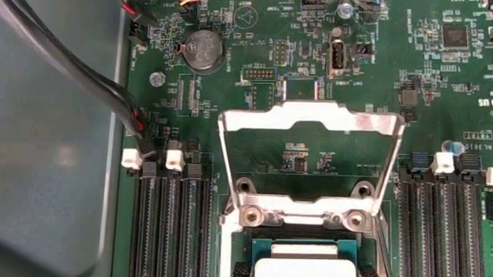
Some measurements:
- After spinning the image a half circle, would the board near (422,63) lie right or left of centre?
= left
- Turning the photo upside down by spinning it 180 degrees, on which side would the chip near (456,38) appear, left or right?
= left
